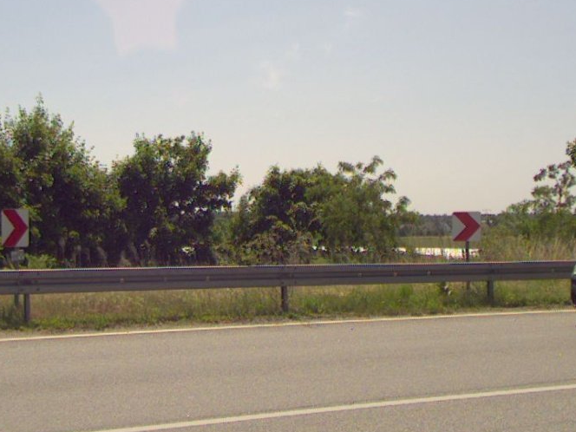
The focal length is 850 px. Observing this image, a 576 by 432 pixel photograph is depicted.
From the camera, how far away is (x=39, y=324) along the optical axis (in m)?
10.6

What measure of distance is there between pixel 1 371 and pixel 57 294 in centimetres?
601

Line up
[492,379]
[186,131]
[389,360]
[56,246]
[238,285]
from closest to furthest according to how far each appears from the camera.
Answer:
[492,379]
[389,360]
[238,285]
[56,246]
[186,131]

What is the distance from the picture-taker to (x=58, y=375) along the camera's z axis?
7501mm

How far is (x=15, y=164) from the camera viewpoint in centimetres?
2891

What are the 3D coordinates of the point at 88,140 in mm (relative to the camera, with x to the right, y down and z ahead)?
(-7435, -2696, 31061)

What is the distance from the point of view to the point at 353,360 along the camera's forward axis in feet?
29.1

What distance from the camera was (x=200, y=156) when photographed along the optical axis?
34002mm

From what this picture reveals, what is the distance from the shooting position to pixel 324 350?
942 centimetres

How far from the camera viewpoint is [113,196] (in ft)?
100

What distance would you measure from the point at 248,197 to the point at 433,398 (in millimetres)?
32005

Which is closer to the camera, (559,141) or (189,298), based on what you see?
(189,298)

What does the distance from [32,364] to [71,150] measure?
23.7m

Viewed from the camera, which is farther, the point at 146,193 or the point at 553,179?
the point at 553,179

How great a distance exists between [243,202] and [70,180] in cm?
947

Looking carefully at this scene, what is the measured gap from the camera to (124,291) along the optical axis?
14.0 meters

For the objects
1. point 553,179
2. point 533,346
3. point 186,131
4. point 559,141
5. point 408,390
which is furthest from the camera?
point 553,179

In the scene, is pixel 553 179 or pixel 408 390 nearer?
pixel 408 390

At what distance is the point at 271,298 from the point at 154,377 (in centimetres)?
533

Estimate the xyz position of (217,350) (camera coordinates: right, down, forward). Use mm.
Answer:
(-783, 1399, 9218)

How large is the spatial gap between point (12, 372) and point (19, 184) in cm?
2159

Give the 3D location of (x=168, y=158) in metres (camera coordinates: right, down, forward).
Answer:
(-5.08, -2.33, 35.51)

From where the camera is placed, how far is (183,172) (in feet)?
109
